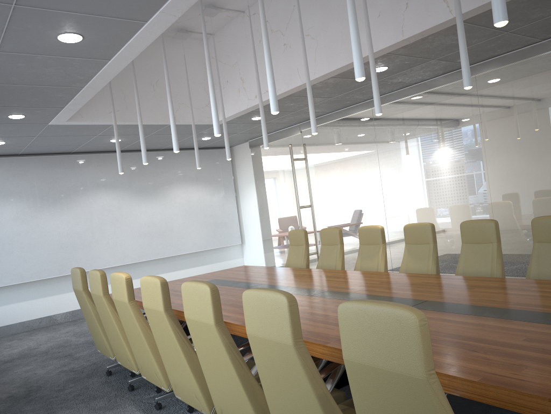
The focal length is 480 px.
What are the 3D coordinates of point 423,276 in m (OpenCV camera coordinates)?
(1.58, 0.74, 5.11)

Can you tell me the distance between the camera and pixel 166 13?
151 inches

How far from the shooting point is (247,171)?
12025mm

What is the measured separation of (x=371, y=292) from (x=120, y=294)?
2.37m

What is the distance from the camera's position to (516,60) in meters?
6.44

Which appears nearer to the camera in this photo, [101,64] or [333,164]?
[101,64]

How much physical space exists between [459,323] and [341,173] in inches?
246

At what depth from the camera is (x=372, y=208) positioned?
8797 mm

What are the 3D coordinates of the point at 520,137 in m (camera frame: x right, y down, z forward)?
(3.35, -0.95, 6.53)

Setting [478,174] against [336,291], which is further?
[478,174]

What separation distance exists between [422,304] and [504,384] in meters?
1.70

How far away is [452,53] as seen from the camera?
6.19 m

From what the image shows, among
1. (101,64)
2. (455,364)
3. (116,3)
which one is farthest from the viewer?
(101,64)

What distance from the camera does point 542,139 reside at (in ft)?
20.7

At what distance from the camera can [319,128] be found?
970 cm

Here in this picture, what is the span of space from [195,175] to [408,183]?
5.58m

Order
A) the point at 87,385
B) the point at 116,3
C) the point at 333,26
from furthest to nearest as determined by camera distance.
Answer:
the point at 333,26 → the point at 87,385 → the point at 116,3

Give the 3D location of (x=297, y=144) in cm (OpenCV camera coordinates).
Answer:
(47, -136, 1032)

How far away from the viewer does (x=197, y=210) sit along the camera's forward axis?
1169 centimetres

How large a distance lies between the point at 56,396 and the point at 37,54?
12.3 feet

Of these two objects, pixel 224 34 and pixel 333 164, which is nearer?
pixel 224 34

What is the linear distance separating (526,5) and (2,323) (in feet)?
32.7

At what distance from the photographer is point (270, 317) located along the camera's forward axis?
98.7 inches
